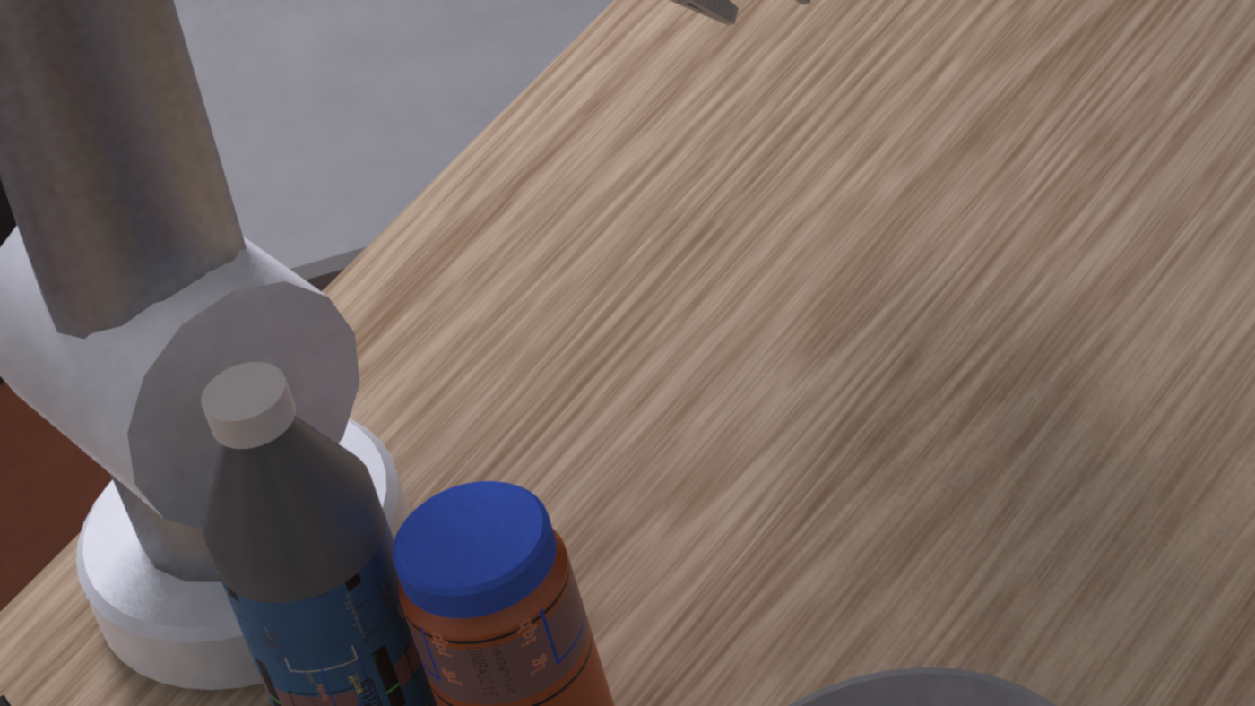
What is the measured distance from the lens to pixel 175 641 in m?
1.248

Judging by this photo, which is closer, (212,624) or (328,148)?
(212,624)

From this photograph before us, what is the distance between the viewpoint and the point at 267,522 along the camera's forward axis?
1124 millimetres

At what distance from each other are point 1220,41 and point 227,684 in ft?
1.736

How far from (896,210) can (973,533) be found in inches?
8.02

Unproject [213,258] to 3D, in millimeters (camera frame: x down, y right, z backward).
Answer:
(-34, -150, -1183)

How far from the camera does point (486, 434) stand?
1.348 meters

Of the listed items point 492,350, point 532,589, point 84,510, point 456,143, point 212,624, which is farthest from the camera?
point 84,510

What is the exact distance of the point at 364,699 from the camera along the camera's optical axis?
1.174 meters

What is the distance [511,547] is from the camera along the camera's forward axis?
44.21 inches

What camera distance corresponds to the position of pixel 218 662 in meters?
1.252

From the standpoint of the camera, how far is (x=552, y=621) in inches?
44.63

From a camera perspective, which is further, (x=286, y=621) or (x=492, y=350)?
(x=492, y=350)

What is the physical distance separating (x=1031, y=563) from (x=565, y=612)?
0.643 ft

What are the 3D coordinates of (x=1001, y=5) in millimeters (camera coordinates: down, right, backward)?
(-160, 172, -1498)

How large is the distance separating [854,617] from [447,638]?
178 millimetres

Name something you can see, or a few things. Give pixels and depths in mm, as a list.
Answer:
- bottle (304, 553): 1127 mm

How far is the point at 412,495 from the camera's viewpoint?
132.9 cm
